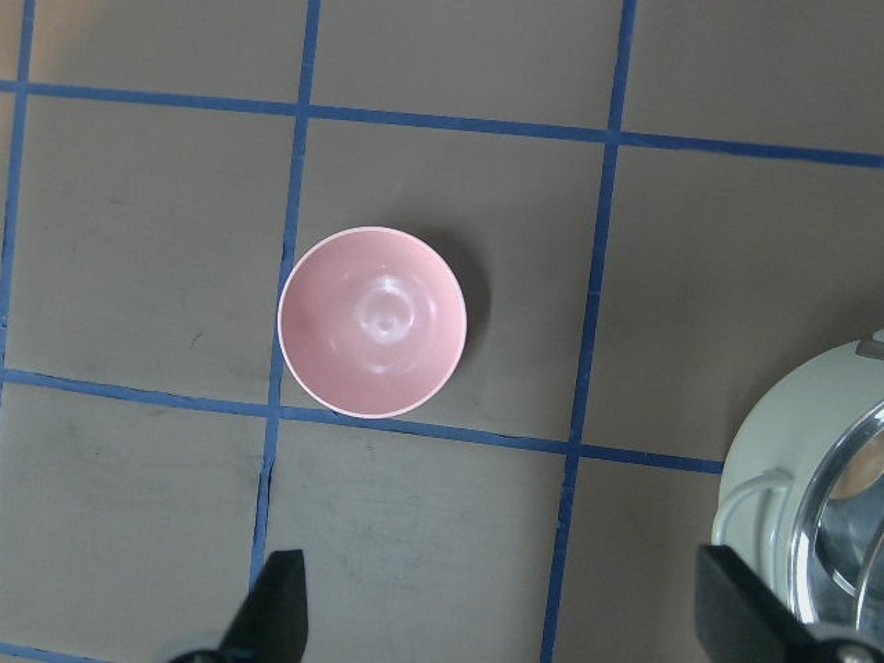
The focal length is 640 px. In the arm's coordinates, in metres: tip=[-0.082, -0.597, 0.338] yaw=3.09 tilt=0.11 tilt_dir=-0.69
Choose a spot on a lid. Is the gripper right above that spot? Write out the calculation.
Lid: at (836, 546)
Spot straight below the gripper: (502, 391)
Gap right in the image ~ 0.228 m
Gap up in the image ~ -0.100 m
Image right, in the arm's axes = (cos(yaw), sin(yaw)) = (cos(3.09), sin(3.09)) = (-0.999, 0.052)
Image up, in the arm's axes = (-sin(yaw), cos(yaw)) = (-0.052, -0.999)
Move = gap right * image right + gap up * image up = 0.228 * (-0.999, 0.052) + (-0.100) * (-0.052, -0.999) = (-0.223, 0.112) m
Target = tip + move = (-0.082, -0.597) + (-0.223, 0.112) = (-0.305, -0.485) m
Length of the move = sqrt((-0.223)**2 + 0.112**2) = 0.250 m
Lined up (within 0.02 m)? 0.250 >= 0.02, so no
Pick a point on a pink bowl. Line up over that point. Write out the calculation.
Pink bowl: at (373, 311)
Spot straight below the gripper: (502, 391)
Gap right in the image ~ -0.098 m
Gap up in the image ~ 0.063 m
Image right, in the arm's axes = (cos(yaw), sin(yaw)) = (cos(3.09), sin(3.09)) = (-0.999, 0.052)
Image up, in the arm's axes = (-sin(yaw), cos(yaw)) = (-0.052, -0.999)
Move = gap right * image right + gap up * image up = -0.098 * (-0.999, 0.052) + 0.063 * (-0.052, -0.999) = (0.095, -0.068) m
Target = tip + move = (-0.082, -0.597) + (0.095, -0.068) = (0.013, -0.665) m
Length of the move = sqrt(0.095**2 + (-0.068)**2) = 0.117 m
Lined up already (within 0.02 m)? 0.117 >= 0.02, so no
